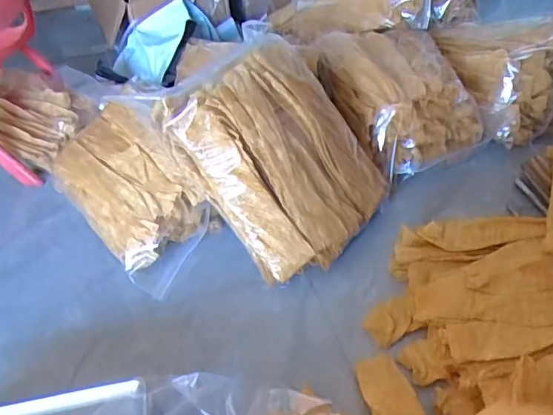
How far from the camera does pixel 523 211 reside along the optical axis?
1.096 meters

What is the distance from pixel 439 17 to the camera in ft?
4.585

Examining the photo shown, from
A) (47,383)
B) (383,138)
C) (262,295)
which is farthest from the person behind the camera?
(383,138)

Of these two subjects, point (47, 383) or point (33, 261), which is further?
point (33, 261)

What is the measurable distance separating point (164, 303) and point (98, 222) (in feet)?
0.710

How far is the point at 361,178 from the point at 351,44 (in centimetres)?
36.0

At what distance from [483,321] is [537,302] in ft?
0.312

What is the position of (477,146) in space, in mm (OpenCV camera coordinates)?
(458, -140, 1216)

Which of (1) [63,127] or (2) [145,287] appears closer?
(2) [145,287]

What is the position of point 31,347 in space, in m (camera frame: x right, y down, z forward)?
(-0.424, 0.242, 0.921)

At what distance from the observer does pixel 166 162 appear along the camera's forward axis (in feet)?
3.467

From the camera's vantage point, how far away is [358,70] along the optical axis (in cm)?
118.1

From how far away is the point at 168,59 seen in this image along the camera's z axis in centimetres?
137.9

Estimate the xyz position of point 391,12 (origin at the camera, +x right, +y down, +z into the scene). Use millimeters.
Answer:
(265, -452, 1233)

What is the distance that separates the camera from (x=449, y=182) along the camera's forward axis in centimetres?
116.8

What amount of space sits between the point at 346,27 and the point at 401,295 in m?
0.707

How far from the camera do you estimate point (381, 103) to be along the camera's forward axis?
1106mm

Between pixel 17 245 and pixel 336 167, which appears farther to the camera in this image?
pixel 17 245

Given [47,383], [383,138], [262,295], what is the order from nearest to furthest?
1. [47,383]
2. [262,295]
3. [383,138]

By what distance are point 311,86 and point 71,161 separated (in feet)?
1.713

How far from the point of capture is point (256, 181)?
36.27 inches

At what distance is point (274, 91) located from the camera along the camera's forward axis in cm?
94.7

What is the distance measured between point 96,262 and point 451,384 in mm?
702
